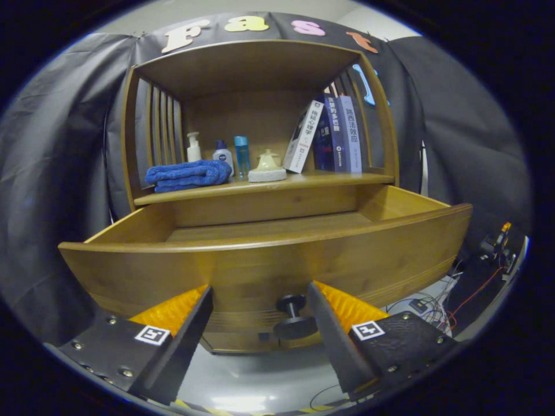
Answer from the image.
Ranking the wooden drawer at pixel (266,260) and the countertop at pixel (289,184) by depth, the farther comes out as the countertop.
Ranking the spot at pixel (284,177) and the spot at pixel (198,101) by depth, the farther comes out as the spot at pixel (198,101).
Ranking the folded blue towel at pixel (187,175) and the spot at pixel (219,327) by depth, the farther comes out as the folded blue towel at pixel (187,175).
